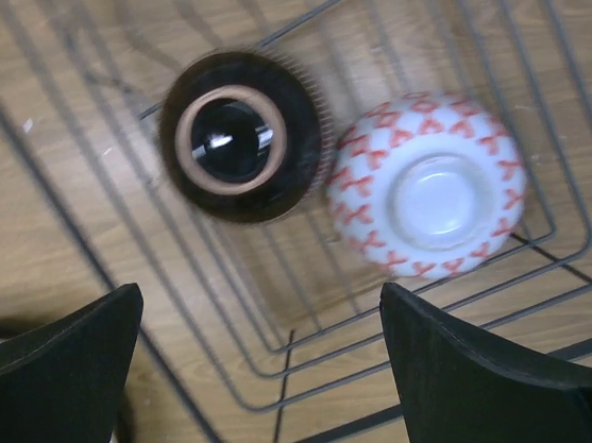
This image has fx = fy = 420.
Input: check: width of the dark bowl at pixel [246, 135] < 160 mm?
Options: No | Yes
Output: Yes
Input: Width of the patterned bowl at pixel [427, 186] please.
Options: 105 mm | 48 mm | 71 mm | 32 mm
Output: 105 mm
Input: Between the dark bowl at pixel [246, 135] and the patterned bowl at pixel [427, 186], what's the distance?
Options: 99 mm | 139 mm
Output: 99 mm
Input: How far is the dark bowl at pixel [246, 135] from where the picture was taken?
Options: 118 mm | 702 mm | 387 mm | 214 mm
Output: 214 mm
